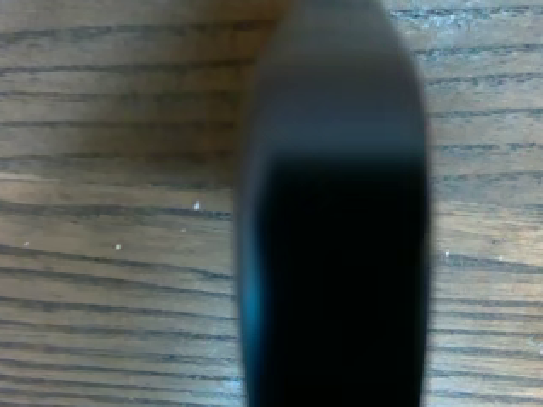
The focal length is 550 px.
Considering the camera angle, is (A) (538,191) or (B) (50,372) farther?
(B) (50,372)

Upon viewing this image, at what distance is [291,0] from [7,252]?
0.080 m

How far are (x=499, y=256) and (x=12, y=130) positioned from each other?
10.5cm

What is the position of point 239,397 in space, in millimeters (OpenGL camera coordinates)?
(-7, -46, -135)

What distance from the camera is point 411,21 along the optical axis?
103mm

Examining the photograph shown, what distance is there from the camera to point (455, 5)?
0.102 meters

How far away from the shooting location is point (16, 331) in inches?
5.23

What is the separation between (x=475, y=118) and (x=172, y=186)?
6.4 cm

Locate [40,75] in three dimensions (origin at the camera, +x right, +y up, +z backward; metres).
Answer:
(-0.044, 0.025, -0.113)

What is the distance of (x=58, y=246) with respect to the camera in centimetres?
12.5

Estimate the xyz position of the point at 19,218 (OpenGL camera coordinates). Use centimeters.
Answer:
(-5.2, -0.3, -12.3)

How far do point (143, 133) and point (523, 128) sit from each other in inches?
3.05

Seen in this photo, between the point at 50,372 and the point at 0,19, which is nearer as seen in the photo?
the point at 0,19

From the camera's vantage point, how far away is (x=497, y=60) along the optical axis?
0.342 ft

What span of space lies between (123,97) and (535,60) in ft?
0.270

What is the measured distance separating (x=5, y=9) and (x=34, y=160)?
2.9cm

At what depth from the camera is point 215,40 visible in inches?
4.25

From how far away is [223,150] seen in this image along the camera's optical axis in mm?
115

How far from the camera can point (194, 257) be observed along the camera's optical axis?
0.406 ft

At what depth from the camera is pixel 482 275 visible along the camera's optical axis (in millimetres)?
120
